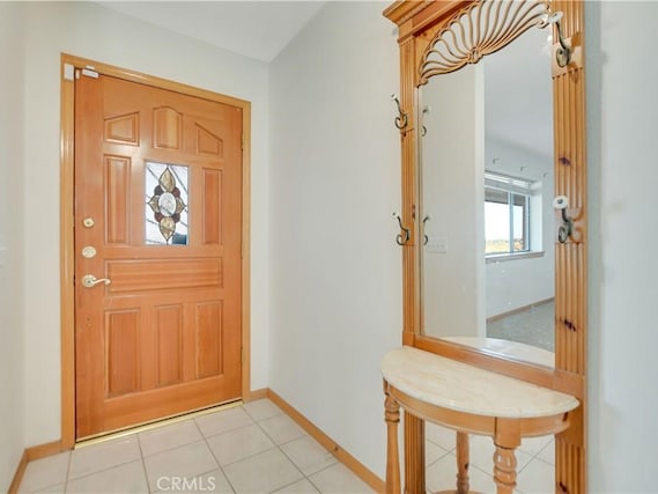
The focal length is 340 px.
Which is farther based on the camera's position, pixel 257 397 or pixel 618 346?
pixel 257 397

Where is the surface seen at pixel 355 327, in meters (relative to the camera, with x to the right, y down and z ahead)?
(0.15, 0.43, 1.78)

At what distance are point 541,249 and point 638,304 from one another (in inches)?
11.1

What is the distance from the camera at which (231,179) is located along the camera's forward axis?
8.28 feet

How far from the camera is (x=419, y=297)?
1.40 meters

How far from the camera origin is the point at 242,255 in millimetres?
2574

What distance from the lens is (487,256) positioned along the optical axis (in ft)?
4.02

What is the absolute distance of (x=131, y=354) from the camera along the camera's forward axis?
2206 millimetres

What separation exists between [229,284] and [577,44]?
2308mm

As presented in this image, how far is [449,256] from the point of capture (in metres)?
1.33

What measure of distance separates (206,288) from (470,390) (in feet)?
6.44

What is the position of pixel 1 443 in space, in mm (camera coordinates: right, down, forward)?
(-1397, 842, 1515)

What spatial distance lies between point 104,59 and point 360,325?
219 centimetres

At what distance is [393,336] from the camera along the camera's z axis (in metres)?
1.55

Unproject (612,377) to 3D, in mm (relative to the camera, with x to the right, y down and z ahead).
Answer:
(747, 344, 852)

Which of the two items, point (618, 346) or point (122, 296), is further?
point (122, 296)

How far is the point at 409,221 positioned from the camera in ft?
4.61

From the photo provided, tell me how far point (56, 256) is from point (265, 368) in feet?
5.05

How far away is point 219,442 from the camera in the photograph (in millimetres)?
2054

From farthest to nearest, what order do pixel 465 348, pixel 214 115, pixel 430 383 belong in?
1. pixel 214 115
2. pixel 465 348
3. pixel 430 383

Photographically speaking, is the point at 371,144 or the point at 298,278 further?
the point at 298,278

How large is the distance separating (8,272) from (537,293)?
7.18 feet

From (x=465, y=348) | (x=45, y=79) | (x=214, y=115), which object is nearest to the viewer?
(x=465, y=348)
